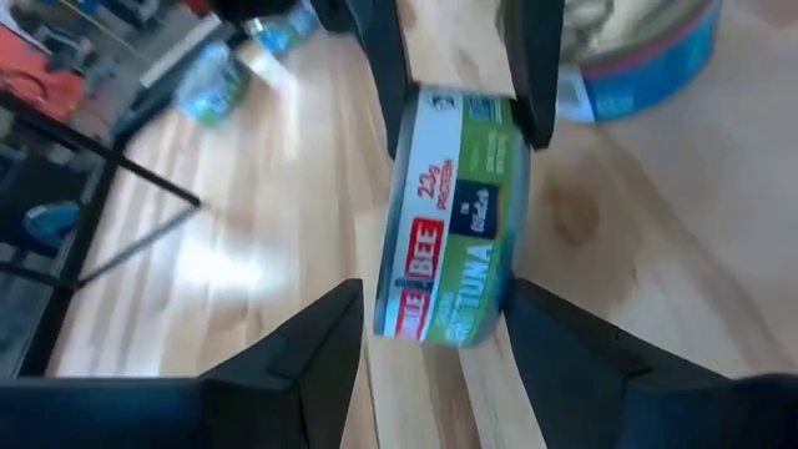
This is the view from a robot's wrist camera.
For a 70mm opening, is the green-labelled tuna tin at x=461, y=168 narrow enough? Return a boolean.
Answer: True
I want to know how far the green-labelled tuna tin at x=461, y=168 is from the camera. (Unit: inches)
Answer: 3.9in.
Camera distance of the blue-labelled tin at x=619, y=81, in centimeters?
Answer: 15.6cm.
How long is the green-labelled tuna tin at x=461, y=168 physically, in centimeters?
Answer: 6.8cm.
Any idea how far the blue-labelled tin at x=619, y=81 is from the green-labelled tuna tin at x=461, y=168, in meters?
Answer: 0.100m.
